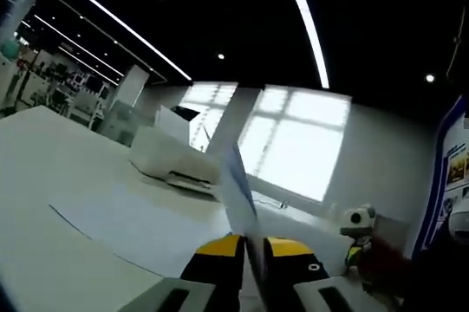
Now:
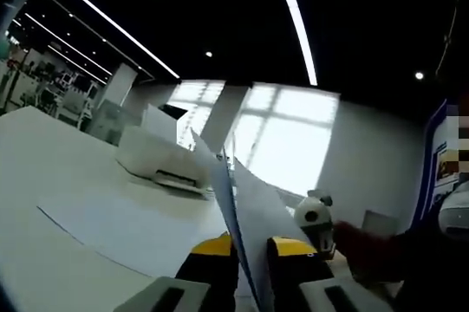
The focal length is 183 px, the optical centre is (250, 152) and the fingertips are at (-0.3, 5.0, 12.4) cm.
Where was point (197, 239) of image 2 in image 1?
[203, 240]
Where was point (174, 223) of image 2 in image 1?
[186, 223]
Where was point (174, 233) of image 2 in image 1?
[186, 233]
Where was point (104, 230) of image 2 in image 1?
[116, 229]
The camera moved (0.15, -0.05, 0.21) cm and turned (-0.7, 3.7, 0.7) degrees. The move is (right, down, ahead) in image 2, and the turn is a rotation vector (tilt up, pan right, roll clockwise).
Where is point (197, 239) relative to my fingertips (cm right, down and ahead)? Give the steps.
In image 1: (203, 240)
Lens distortion: too large to triangulate
Depth ≈ 28.4 cm
Right of the camera ≈ -9.3 cm
Down from the camera ≈ 15.3 cm
From the fingertips = (right, down, depth) − fingertips = (-9.3, 15.3, 28.4) − (-0.3, 5.0, 12.4) = (-9.0, 10.3, 16.0) cm
Would the fingertips close on that exact spot? no
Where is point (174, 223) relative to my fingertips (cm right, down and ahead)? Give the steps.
In image 1: (186, 223)
Lens distortion: too large to triangulate
Depth ≈ 31.1 cm
Right of the camera ≈ -14.5 cm
Down from the camera ≈ 13.6 cm
From the fingertips = (right, down, depth) − fingertips = (-14.5, 13.6, 31.1) − (-0.3, 5.0, 12.4) = (-14.2, 8.6, 18.7) cm
Would the fingertips close on that exact spot? no
